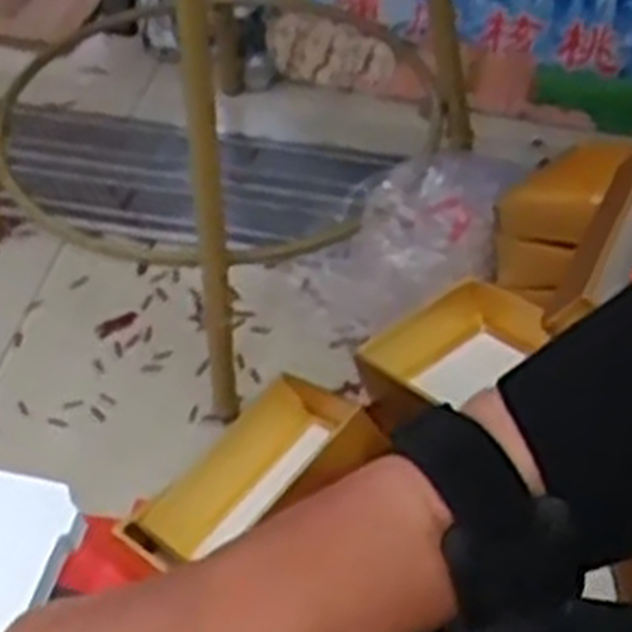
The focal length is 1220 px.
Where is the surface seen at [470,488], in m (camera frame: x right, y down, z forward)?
(0.042, 0.046, 0.328)

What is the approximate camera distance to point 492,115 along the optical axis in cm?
139.0

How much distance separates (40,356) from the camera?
3.785ft

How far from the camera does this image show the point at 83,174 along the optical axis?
1335mm

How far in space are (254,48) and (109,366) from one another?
517 millimetres

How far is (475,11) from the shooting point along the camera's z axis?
133.1cm

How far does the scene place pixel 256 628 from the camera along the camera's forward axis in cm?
31.9

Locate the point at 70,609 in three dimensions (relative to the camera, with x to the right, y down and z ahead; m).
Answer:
(-0.069, 0.082, 0.342)

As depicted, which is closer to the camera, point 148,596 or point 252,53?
point 148,596

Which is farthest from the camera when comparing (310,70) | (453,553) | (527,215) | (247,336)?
(310,70)

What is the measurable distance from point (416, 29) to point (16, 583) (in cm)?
99.4

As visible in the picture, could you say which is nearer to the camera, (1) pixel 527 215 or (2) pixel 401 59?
(1) pixel 527 215

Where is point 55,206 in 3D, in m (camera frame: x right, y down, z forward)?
(-0.272, -0.114, 1.277)

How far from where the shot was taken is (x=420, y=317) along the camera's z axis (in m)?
1.03

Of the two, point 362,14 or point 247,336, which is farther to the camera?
point 362,14

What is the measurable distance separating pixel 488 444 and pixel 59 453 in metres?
0.80

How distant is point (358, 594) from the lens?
0.32 metres

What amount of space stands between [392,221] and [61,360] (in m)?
0.35

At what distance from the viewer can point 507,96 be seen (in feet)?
4.51

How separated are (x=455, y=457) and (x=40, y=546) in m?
0.19

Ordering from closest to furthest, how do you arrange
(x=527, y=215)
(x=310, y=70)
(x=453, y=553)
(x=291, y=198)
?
(x=453, y=553) → (x=527, y=215) → (x=291, y=198) → (x=310, y=70)

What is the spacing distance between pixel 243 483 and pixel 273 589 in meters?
0.67

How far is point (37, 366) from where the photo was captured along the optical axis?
114.1 cm
